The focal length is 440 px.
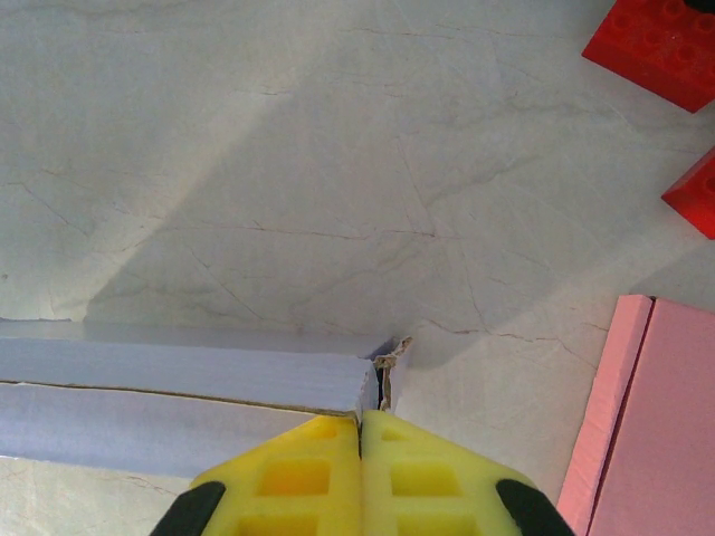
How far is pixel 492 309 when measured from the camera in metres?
0.23

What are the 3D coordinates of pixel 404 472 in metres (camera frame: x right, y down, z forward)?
(0.009, 0.033, 0.071)

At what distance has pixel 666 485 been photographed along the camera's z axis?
186 mm

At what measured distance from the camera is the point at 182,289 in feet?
0.84

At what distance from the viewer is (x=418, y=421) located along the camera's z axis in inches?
9.08

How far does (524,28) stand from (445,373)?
19.1 cm

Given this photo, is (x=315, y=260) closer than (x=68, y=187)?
Yes

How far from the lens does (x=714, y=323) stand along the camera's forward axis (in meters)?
0.18

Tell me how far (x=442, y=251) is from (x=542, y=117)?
8.8 centimetres

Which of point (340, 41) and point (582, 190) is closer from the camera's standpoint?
point (582, 190)

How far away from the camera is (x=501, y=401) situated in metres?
0.23

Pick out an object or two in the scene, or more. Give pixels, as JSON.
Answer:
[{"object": "folded lavender wall", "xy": [179, 380]}]

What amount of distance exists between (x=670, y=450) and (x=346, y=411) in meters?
0.18

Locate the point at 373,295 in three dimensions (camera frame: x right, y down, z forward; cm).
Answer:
(1.2, 1.4, 23.9)

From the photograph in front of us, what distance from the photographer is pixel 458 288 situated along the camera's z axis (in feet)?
0.76

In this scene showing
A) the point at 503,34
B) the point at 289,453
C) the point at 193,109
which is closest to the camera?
the point at 289,453

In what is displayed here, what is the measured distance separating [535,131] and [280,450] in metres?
0.22

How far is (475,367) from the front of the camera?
228 millimetres
